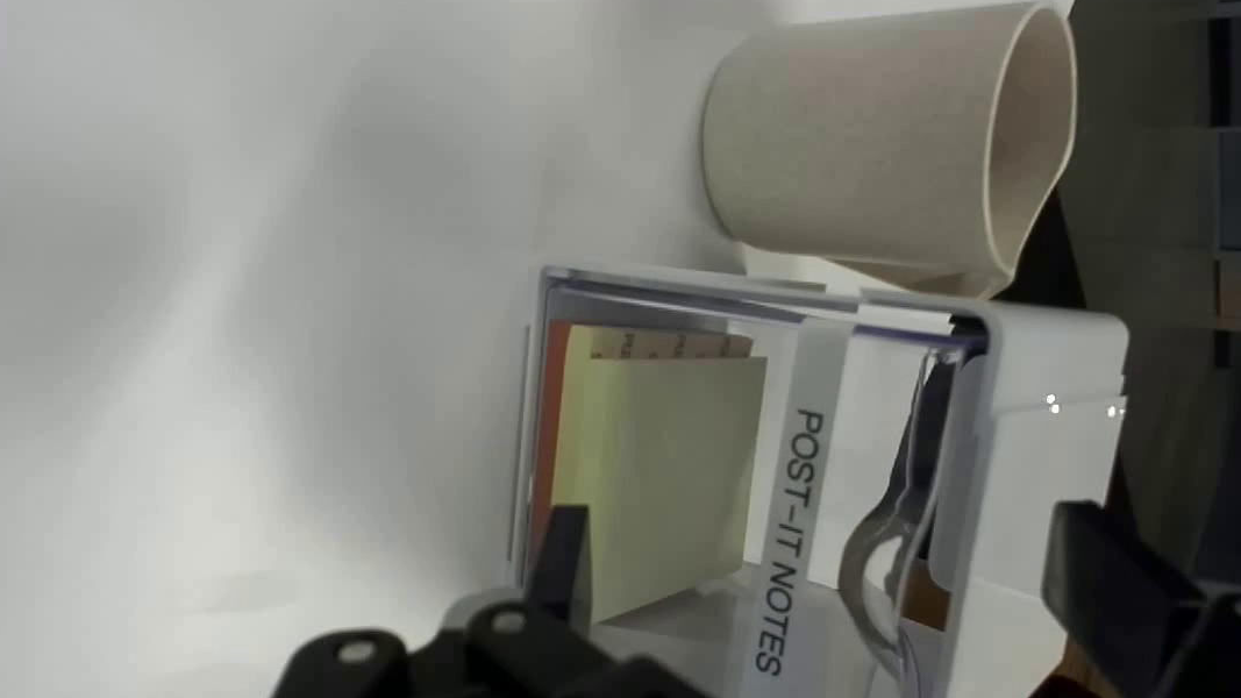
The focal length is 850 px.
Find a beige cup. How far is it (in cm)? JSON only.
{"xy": [893, 119], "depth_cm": 24.7}
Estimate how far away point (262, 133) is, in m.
0.18
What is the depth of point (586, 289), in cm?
23.8
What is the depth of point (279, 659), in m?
0.21
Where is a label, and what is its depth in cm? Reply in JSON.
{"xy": [779, 677], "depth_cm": 19.8}
